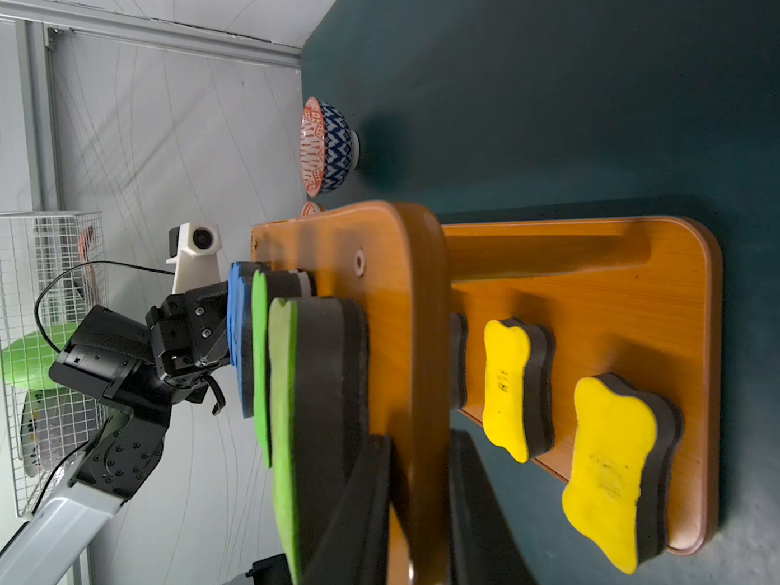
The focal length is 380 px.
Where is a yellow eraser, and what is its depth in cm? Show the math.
Pixel: (627, 421)
Edge pixels: (610, 559), (630, 386)
Apparent size = √((630 - 610)² + (559 - 386)²) = 174 px
Real size ≈ 6.9 cm
Distance from the camera = focal length · real size / apparent size = 380 · 6.9 / 174 = 15.1 cm
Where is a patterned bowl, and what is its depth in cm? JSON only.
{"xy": [328, 139], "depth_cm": 44.7}
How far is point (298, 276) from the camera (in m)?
0.147
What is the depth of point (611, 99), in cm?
19.2
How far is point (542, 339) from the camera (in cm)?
20.8
